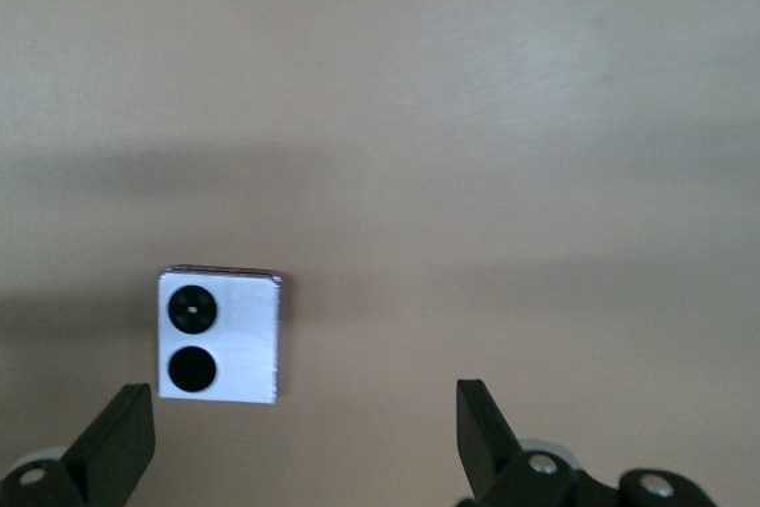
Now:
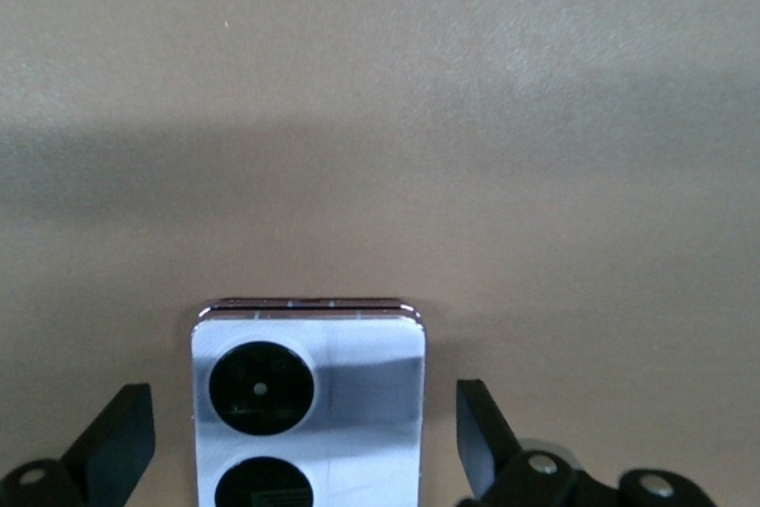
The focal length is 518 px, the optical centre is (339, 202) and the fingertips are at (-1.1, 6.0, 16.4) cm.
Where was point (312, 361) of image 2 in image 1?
[218, 297]
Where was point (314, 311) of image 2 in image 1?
[221, 273]
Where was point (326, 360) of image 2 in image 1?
[225, 297]
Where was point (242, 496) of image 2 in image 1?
[181, 367]
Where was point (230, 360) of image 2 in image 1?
[177, 294]
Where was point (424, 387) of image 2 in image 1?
[277, 315]
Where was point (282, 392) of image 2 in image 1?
[203, 312]
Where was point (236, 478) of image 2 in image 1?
[178, 356]
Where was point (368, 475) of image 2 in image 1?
[246, 360]
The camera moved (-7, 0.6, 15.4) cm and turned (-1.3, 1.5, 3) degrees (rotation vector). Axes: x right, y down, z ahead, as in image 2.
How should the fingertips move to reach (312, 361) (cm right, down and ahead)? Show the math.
Match in image 1: (218, 297)
Lens distortion: small
Without the rotation = (218, 297) rotated by (1.3, -1.5, -3) degrees = (209, 292)
Shift in x = 209 − 312 = -103 px
Pixels from centre = 209 − 339 = -130 px
Depth = (focal length × move right − pixels from centre × move ahead) / shift = (518 × (-7) − (-130) × 15.4) / (-103) = (-3626 − (-2002)) / (-103) = -1624 / (-103) = 15.8 cm
Right of the camera = (x − centre x) × depth / focal length = (312 − 339) × 15.8 / 518 = -0.8 cm
Down from the camera = (y − centre y) × depth / focal length = (361 − 202) × 15.8 / 518 = 4.8 cm
Offset = (right, down, depth) − fingertips = (-0.8, 4.8, 15.8) − (-1.1, 6.0, 16.4) = (0.3, -1.2, -0.6) cm
Between the fingers? maybe
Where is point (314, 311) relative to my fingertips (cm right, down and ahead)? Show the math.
Match in image 1: (221, 273)
Lens distortion: small
Without the rotation = (221, 273) rotated by (1.3, -1.5, -3) degrees = (211, 268)
Shift in x = 211 − 314 = -103 px
Pixels from centre = 211 − 339 = -128 px
Depth = (focal length × move right − pixels from centre × move ahead) / shift = (518 × (-7) − (-128) × 15.4) / (-103) = (-3626 − (-1971.2)) / (-103) = -1654.8 / (-103) = 16.1 cm
Right of the camera = (x − centre x) × depth / focal length = (314 − 339) × 16.1 / 518 = -0.8 cm
Down from the camera = (y − centre y) × depth / focal length = (311 − 202) × 16.1 / 518 = 3.4 cm
Offset = (right, down, depth) − fingertips = (-0.8, 3.4, 16.1) − (-1.1, 6.0, 16.4) = (0.3, -2.6, -0.3) cm
Between the fingers? no
